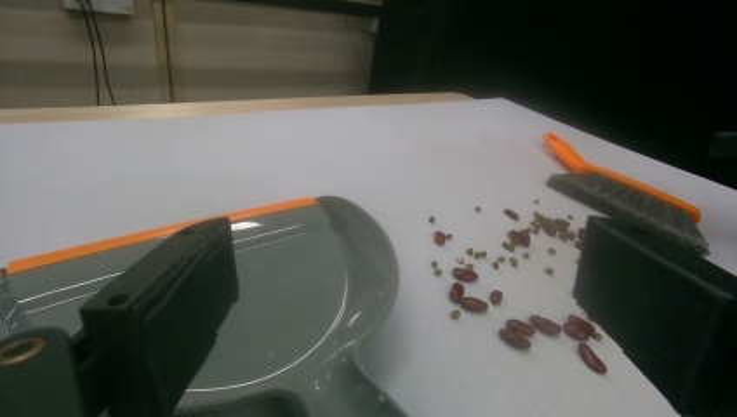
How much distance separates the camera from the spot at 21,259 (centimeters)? 19 cm
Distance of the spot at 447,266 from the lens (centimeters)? 25 cm
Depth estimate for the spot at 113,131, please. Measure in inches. 13 in
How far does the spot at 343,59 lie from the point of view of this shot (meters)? 1.70 m
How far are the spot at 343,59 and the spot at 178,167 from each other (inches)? 60 in
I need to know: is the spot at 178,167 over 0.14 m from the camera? Yes
